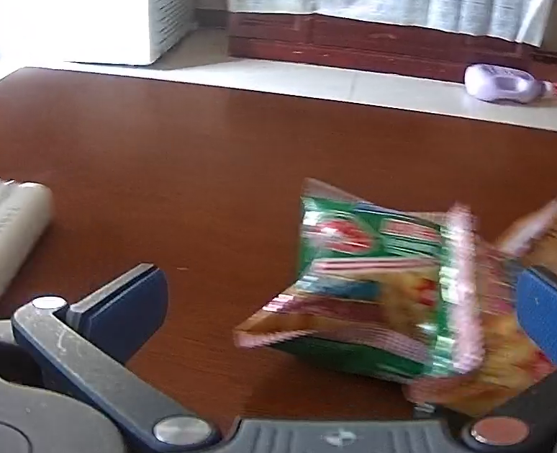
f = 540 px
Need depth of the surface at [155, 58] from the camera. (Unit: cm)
Close to 220.3 centimetres.
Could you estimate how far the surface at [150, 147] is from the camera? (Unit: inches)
The surface at [150, 147] sits about 25.2 inches away.
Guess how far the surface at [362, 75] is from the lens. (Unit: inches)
Looks like 88.7 inches.
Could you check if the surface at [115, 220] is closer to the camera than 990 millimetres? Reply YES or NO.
YES.
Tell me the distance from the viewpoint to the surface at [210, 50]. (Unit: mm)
The surface at [210, 50] sits about 2528 millimetres away.
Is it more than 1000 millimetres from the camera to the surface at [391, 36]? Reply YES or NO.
YES.
